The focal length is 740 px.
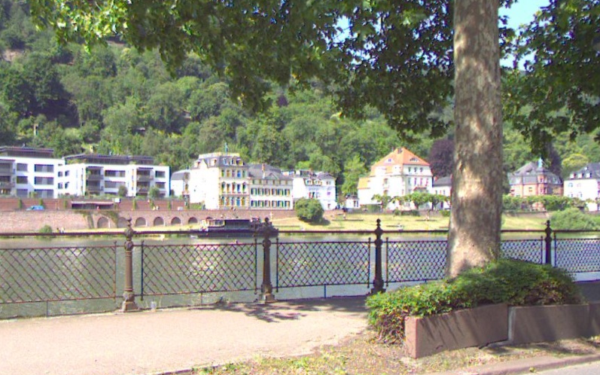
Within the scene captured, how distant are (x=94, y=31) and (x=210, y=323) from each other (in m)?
3.68

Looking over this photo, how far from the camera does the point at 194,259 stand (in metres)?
11.1

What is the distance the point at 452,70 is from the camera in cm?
1015

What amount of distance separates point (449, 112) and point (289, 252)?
3.61m

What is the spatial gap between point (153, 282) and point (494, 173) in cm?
486

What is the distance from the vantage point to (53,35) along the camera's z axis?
862 centimetres

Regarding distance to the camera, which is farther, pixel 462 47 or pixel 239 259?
pixel 239 259

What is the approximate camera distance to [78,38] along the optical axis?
331 inches

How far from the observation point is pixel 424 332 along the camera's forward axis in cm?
817

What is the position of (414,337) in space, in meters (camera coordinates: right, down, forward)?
(1.14, 1.50, 7.98)

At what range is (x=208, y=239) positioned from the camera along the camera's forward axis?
444 inches

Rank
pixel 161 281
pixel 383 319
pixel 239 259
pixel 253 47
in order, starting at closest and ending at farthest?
pixel 383 319
pixel 161 281
pixel 239 259
pixel 253 47

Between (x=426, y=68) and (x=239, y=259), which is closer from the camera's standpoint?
(x=239, y=259)

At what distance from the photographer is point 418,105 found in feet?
56.2

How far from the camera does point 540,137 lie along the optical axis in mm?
25564

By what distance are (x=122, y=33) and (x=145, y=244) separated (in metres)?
3.29

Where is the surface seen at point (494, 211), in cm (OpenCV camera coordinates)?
(243, 31, 1018)

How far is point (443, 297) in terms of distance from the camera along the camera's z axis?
28.0 ft

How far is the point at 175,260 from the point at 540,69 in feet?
42.2

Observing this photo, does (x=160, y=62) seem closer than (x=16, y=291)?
No

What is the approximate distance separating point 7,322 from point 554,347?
20.7 feet

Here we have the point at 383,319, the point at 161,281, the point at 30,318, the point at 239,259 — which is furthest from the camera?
the point at 239,259

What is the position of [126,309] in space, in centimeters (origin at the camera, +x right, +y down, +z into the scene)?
(-236, 160, 986)
